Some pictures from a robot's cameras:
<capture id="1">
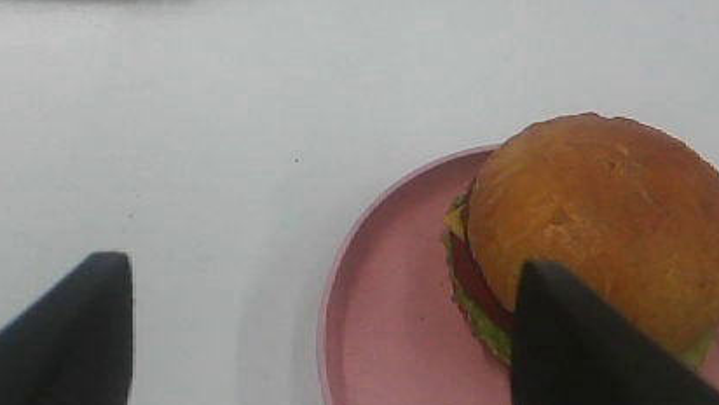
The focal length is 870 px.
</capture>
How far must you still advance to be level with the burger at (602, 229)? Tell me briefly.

15.1 cm in the pointing direction.

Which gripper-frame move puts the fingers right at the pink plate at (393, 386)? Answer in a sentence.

2.7 cm to the right, 15.7 cm down and 17.6 cm forward to get there.

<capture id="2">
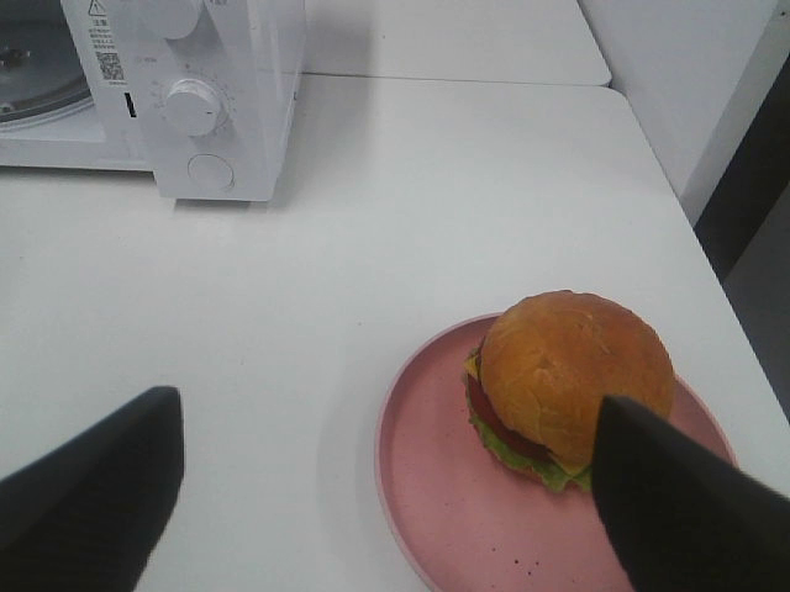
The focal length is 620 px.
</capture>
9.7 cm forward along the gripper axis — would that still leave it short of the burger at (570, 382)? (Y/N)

Y

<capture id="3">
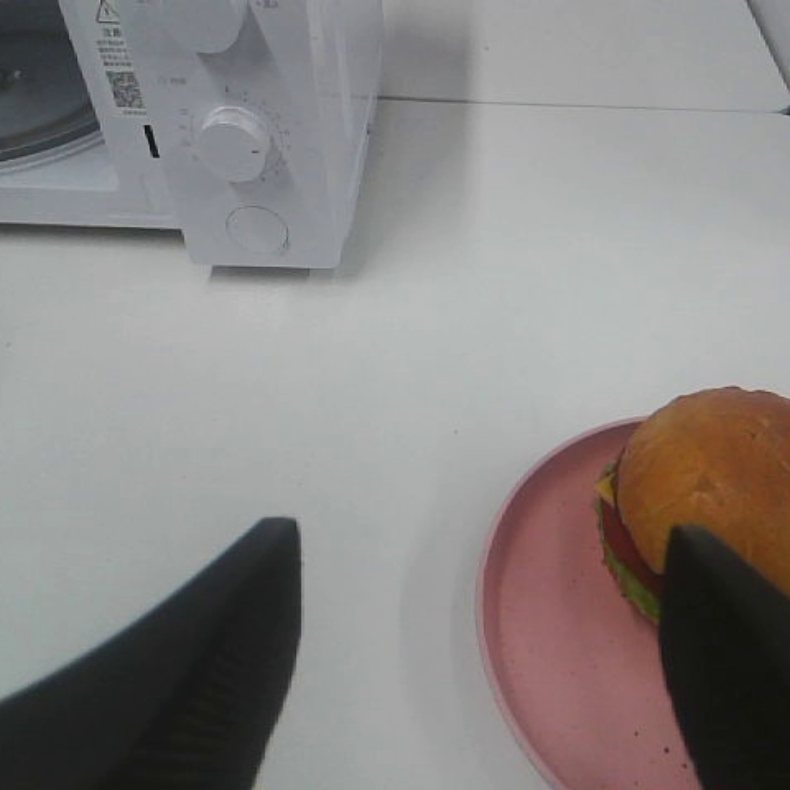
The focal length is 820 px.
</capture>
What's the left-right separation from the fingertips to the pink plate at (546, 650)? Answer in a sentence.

That's 2.7 cm to the right.

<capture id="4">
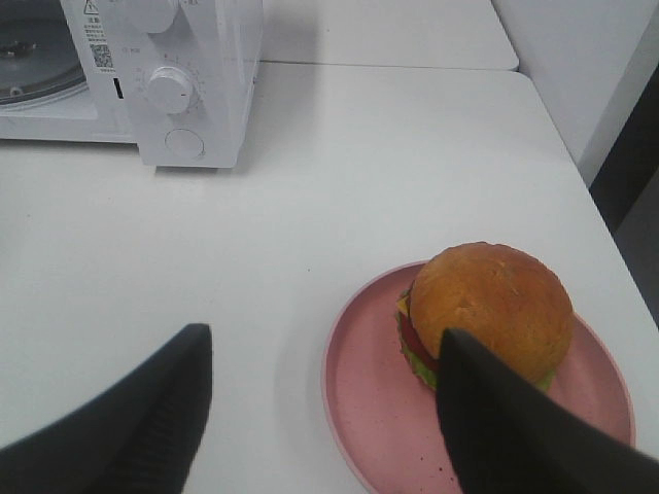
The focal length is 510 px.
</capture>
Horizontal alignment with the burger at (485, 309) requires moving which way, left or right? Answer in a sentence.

I'm going with right.

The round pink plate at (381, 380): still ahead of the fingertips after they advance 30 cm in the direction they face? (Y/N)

N

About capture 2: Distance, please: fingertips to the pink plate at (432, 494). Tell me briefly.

23.6 cm away.

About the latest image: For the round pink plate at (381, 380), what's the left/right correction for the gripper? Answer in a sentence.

It comes to 3.9 cm to the right.

